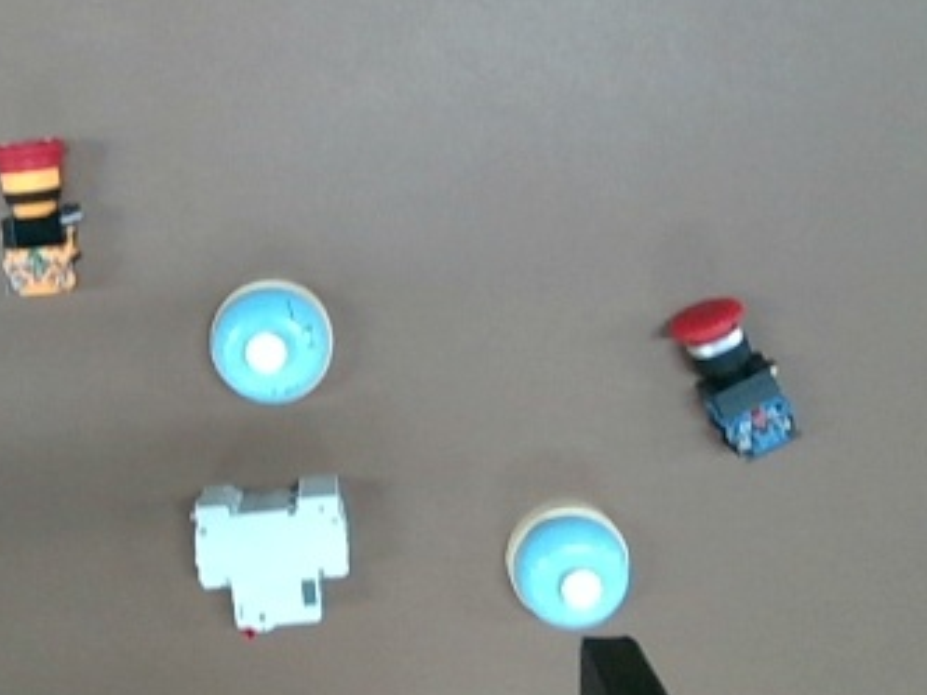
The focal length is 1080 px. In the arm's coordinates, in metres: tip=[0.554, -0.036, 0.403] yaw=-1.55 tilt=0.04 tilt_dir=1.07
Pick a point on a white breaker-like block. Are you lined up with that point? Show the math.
White breaker-like block: pixel (275, 548)
Going straight down, the gripper lands at: (330, 304)
Error right in the picture ≈ -0.029 m
Error up in the picture ≈ -0.121 m
Picture right, in the arm's axes = (cos(yaw), sin(yaw)) = (cos(-1.55), sin(-1.55)) = (0.021, -1.000)
Picture up, in the arm's axes = (-sin(yaw), cos(yaw)) = (1.000, 0.021)
Move = error right × picture right + error up × picture up = -0.029 × (0.021, -1.000) + (-0.121) × (1.000, 0.021) = (-0.122, 0.026) m
Target = tip + move = (0.554, -0.036) + (-0.122, 0.026) = (0.432, -0.010) m
Distance to move = √((-0.122)² + 0.026²) = 0.125 m
Lined up (within 0.02 m)? 0.125 ≥ 0.02, so no
